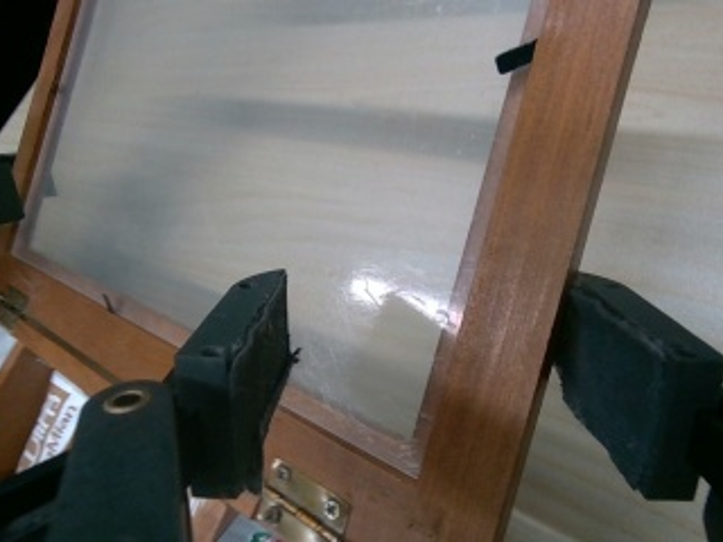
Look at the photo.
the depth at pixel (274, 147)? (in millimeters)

255mm

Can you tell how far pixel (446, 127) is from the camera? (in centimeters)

20.8cm

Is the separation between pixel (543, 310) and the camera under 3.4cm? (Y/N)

N

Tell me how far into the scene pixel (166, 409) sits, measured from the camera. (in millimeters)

65mm

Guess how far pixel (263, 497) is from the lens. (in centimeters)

11.2cm

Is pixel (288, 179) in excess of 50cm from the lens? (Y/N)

N

